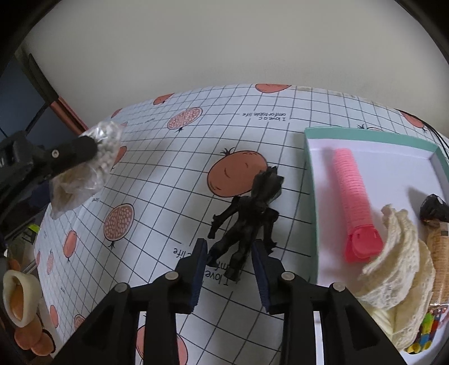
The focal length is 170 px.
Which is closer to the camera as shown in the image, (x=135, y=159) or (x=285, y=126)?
(x=285, y=126)

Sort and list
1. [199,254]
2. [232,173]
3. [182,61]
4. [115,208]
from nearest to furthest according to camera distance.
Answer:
[199,254]
[232,173]
[115,208]
[182,61]

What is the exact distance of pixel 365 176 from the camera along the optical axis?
14.0cm

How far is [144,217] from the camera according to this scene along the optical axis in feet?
0.670

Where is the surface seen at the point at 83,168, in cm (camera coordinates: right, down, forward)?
(-10.2, -2.2, 9.0)

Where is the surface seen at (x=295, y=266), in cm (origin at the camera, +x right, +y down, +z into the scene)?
(5.7, 5.8, 13.0)

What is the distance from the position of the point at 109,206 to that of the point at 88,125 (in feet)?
4.397

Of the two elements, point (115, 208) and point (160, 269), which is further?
point (115, 208)

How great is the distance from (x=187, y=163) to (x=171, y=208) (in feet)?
0.223

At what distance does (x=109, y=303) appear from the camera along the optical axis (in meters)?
0.051

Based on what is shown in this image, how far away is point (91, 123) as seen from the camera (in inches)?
35.85

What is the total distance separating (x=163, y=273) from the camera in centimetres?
16.1

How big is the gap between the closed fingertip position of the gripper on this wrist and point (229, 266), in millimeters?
20

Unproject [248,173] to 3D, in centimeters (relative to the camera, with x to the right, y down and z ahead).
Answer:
(2.3, -2.8, 19.0)

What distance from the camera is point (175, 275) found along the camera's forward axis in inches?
2.93

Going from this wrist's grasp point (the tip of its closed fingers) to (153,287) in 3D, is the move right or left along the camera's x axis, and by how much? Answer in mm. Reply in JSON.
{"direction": "left", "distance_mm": 36}

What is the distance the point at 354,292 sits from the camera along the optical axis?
3.90 inches

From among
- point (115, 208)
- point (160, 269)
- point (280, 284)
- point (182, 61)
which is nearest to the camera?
point (280, 284)

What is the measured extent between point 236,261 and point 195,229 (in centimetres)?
6.3

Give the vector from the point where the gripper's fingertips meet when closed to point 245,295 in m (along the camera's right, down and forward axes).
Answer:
(0.015, 0.046, 0.001)

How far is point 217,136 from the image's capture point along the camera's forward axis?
0.775ft

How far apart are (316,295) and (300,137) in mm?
186

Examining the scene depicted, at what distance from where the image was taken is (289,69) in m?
0.265

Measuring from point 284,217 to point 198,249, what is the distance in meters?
0.089

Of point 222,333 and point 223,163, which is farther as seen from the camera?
point 223,163

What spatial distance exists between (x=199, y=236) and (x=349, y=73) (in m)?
0.390

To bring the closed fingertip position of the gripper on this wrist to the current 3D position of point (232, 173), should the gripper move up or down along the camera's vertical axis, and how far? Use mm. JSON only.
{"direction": "up", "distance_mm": 65}
